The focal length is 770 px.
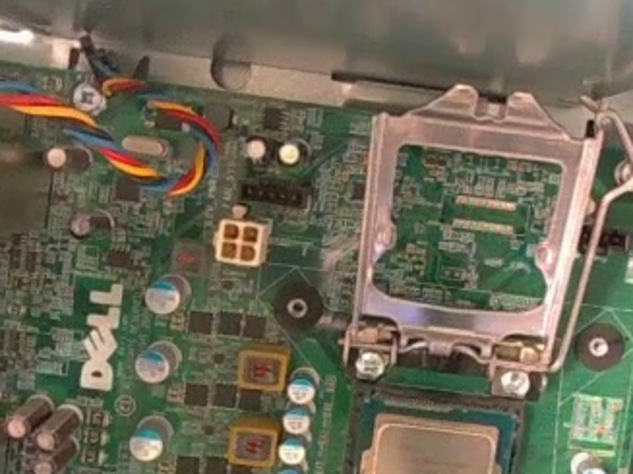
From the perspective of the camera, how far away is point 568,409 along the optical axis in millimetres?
189

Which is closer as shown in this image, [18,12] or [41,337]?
[18,12]

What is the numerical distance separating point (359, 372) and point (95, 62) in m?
0.095

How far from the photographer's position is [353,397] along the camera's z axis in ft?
0.627

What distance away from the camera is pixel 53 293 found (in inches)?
7.76

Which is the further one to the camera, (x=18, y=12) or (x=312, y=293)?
(x=312, y=293)

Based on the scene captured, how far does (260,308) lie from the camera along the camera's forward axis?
0.635ft

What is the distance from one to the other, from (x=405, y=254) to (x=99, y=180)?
7.7cm

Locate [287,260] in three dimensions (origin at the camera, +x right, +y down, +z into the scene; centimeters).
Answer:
(-0.7, 0.6, 19.2)

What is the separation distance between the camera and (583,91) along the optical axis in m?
0.159

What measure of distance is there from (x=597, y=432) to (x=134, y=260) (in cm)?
12.4

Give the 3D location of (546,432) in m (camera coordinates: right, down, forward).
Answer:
(0.059, 0.050, 0.190)

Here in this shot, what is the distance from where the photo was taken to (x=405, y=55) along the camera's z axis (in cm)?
14.9

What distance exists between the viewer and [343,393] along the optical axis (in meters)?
0.194

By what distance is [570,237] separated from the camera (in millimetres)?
163

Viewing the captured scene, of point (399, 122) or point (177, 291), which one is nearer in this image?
point (399, 122)

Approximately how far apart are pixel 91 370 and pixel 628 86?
143 mm

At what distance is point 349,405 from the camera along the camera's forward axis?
19.2 cm

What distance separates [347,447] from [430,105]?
0.290ft

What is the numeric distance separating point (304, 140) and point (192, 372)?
0.064 metres

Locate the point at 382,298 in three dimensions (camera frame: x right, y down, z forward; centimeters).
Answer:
(1.6, 1.5, 18.4)
